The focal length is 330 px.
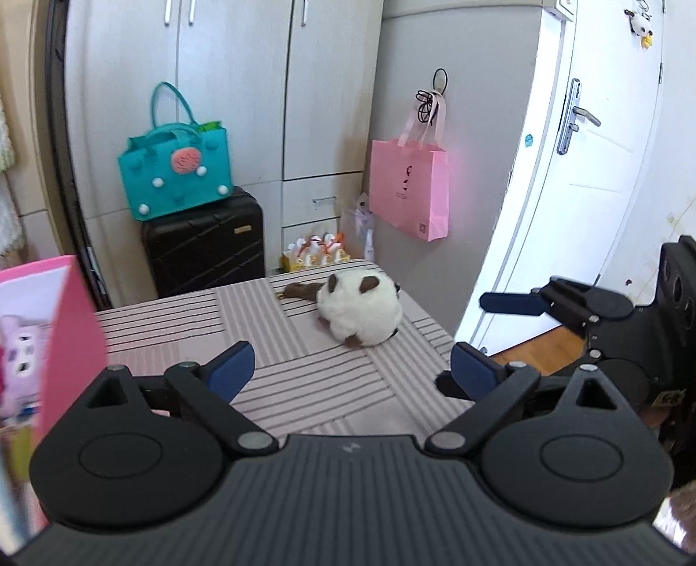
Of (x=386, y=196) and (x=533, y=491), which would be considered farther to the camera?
(x=386, y=196)

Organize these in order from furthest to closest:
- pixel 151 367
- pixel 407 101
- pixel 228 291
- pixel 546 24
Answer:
pixel 407 101 > pixel 546 24 > pixel 228 291 > pixel 151 367

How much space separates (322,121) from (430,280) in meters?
0.657

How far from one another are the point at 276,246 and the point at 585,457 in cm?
126.2

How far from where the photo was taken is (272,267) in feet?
4.239

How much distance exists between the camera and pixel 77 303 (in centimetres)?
20.9

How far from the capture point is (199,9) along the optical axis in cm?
61.1

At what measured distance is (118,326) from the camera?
11.86 inches

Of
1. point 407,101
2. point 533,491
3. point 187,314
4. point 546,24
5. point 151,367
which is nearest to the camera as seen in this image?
point 533,491

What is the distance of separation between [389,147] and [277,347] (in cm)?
83.2

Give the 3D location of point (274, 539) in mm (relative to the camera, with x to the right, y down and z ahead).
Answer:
(-10, 36, 35)

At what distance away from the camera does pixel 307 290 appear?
381mm

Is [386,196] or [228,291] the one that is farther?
[386,196]

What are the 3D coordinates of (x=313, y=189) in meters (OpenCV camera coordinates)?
(-0.130, -0.349, 1.190)

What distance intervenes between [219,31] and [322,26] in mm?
338

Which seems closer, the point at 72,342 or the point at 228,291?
the point at 72,342

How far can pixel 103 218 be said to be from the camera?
2.650ft

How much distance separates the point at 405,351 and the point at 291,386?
12.3 cm

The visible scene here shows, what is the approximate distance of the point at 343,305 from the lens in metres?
0.304

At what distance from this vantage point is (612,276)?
1.241 meters

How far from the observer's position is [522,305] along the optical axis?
0.762 ft

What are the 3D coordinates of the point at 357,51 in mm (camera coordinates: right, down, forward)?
(33, -803, 941)

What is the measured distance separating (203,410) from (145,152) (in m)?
0.805
